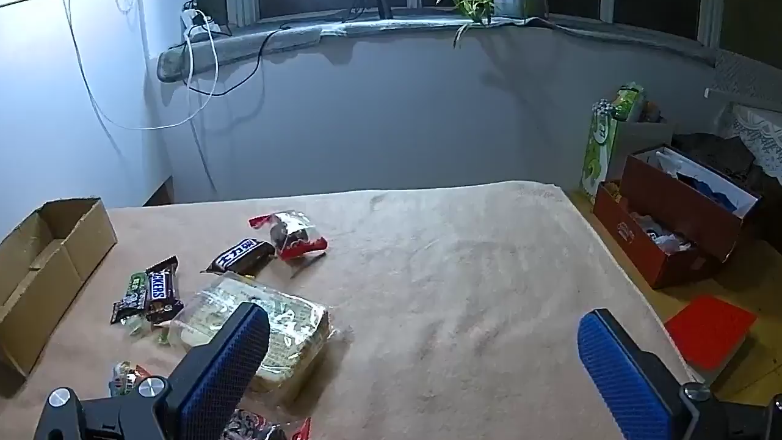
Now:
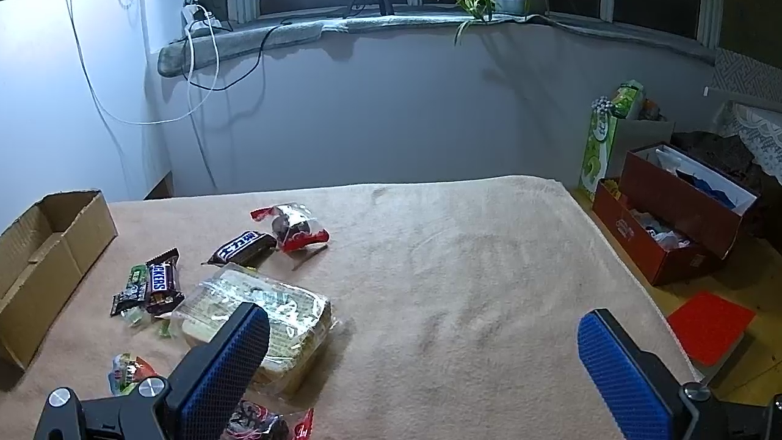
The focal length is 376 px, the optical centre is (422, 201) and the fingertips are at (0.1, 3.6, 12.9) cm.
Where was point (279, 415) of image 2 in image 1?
[276, 425]
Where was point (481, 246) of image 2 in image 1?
[480, 253]
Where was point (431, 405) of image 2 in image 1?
[428, 413]
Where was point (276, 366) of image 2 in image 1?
[274, 376]
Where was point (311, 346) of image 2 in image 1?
[308, 355]
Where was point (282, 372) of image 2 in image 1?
[279, 381]
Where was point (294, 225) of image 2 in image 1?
[292, 233]
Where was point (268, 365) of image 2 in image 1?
[266, 374]
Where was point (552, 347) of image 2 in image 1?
[550, 354]
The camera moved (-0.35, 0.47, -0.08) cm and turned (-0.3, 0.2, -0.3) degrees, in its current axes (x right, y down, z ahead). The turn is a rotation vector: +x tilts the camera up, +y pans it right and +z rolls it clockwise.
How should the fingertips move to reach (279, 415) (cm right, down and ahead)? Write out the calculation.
In image 1: (276, 425)
Lens distortion: too large to triangulate
Depth ≈ 18.7 cm
Right of the camera ≈ -8.6 cm
Down from the camera ≈ 12.9 cm
Offset = (right, down, depth) - fingertips = (-8.6, 12.9, 18.7) - (0.1, 3.6, 12.9) = (-8.7, 9.3, 5.8) cm
Is that point where the fingertips would close? no
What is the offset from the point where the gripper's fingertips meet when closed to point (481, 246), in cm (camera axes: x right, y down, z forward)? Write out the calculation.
In image 1: (480, 253)
Lens distortion: small
Corrected for the turn = (480, 253) rotated by (0.3, -0.2, 0.3) degrees = (478, 251)
Shift in y = 251 - 246 = 5 px, too small to triangulate
Depth ≈ 36.9 cm
Right of the camera = (x - centre x) · depth / focal length = (481 - 422) · 36.9 / 376 = 5.8 cm
Down from the camera = (y - centre y) · depth / focal length = (246 - 201) · 36.9 / 376 = 4.4 cm
Offset = (right, down, depth) - fingertips = (5.8, 4.4, 36.9) - (0.1, 3.6, 12.9) = (5.7, 0.8, 24.0) cm
Is that point where the fingertips would close? no
